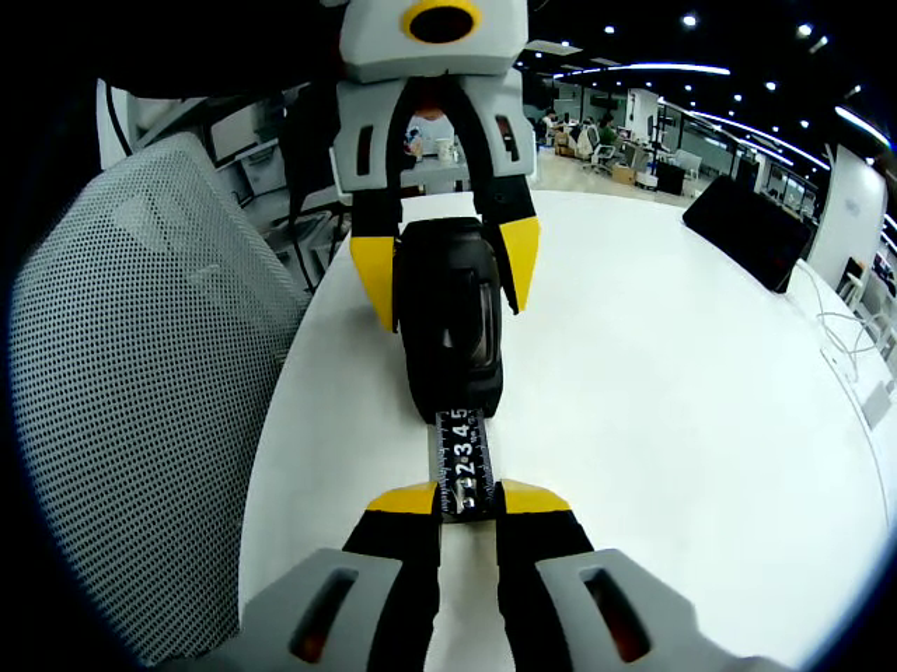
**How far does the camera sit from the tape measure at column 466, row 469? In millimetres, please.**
118 millimetres, roughly.

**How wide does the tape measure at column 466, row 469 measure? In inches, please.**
0.9 inches, roughly.

